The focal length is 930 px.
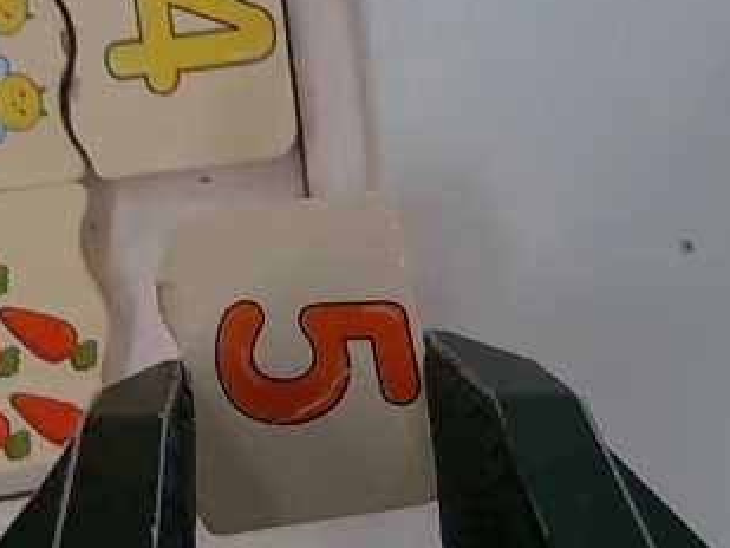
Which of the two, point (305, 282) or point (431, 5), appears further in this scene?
point (431, 5)

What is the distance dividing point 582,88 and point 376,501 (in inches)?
2.56

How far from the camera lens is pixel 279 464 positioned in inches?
3.65

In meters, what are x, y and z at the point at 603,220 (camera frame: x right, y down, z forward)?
(0.032, -0.007, 0.132)

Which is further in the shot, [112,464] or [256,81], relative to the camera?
[256,81]

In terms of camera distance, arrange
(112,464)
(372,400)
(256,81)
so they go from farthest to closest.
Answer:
(256,81)
(372,400)
(112,464)

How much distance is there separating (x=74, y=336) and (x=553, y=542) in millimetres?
69

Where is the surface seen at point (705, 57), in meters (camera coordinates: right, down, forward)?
(0.045, -0.029, 0.133)

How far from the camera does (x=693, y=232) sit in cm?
13.6

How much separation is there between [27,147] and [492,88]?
0.061 metres

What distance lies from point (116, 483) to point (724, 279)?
0.097 metres

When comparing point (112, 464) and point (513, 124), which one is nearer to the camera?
point (112, 464)

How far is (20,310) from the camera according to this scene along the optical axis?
11.2 centimetres

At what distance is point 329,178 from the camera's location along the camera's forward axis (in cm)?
12.1

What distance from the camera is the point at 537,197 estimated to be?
129mm

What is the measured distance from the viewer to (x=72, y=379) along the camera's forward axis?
11.5cm

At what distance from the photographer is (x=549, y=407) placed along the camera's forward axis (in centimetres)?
8.3

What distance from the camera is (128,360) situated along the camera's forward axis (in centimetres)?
11.7

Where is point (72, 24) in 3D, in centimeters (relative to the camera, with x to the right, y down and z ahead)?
(-3.6, -3.0, 10.9)

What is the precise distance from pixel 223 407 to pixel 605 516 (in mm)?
40

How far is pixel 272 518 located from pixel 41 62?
6.1cm

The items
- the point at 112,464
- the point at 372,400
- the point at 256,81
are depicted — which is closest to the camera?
the point at 112,464

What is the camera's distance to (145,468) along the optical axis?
74mm
